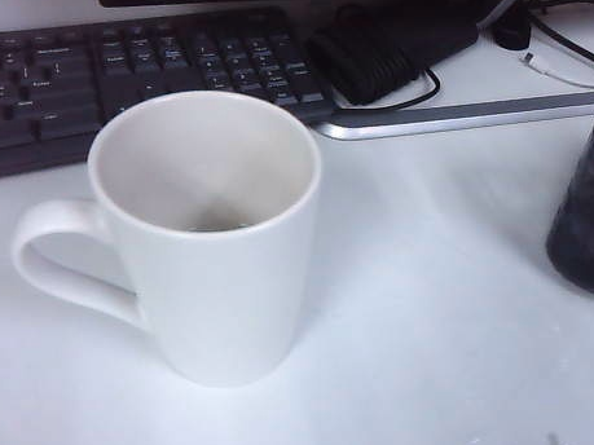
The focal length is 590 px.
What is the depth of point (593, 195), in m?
0.316
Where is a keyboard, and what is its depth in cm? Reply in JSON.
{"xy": [128, 74], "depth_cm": 39.7}
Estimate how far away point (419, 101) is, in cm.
45.1
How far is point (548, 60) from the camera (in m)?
0.528
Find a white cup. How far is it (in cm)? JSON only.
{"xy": [211, 236], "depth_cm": 20.0}
